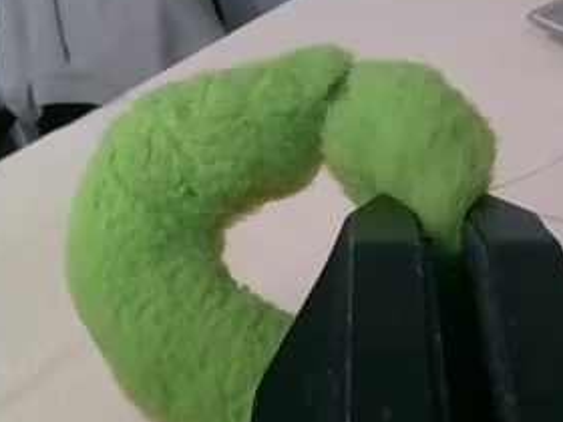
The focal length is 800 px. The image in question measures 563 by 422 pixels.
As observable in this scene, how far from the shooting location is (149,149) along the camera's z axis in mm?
110

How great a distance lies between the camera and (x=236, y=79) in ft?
0.371

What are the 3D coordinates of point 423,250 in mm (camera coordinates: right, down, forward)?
(14, 4, 79)

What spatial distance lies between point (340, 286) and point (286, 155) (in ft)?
0.122

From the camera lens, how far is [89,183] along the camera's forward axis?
0.111 meters

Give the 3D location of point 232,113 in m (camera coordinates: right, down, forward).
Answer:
(-0.007, -0.014, 0.110)

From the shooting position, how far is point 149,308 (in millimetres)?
103

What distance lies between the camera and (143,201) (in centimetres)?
10.8

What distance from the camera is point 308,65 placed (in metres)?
0.111

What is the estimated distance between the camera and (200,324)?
102 mm

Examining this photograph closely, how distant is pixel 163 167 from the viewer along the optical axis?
109 mm

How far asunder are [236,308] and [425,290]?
37 millimetres

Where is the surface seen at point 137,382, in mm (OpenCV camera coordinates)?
(-18, 21, 103)

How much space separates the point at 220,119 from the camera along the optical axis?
11.0 centimetres

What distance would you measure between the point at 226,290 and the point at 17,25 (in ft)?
4.924
